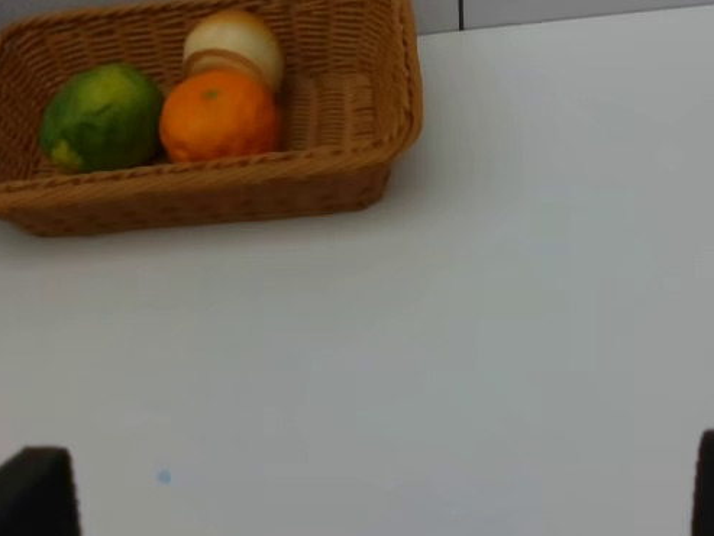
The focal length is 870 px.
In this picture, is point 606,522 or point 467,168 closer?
point 606,522

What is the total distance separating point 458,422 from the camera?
43.6 centimetres

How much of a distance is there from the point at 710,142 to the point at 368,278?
0.241 meters

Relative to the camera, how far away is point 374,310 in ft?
1.613

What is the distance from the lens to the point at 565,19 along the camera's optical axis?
67.8 cm

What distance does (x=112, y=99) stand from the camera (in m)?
0.541

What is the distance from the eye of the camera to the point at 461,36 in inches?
26.64

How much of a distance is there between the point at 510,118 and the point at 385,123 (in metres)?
0.096

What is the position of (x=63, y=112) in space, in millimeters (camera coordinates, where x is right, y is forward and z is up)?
(-181, 538, 96)

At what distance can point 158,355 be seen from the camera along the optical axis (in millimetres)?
485

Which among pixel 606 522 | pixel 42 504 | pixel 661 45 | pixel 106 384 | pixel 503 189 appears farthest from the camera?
pixel 661 45

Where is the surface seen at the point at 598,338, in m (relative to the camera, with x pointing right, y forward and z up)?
(0.128, 0.463, -0.037)

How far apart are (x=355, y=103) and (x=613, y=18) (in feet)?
0.716

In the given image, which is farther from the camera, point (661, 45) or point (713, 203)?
point (661, 45)

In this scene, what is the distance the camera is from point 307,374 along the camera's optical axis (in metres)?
0.466

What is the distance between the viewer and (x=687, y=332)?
459 mm

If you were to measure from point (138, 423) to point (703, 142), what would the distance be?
0.387 m

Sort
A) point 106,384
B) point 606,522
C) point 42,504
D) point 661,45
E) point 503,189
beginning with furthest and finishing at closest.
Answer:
point 661,45 > point 503,189 > point 106,384 > point 606,522 > point 42,504

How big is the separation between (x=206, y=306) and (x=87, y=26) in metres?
0.253

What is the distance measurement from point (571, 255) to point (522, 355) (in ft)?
0.261

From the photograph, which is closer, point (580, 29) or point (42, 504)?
point (42, 504)

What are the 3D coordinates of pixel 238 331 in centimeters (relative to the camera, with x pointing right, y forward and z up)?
(-6.7, 49.2, -3.6)

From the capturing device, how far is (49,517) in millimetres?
109
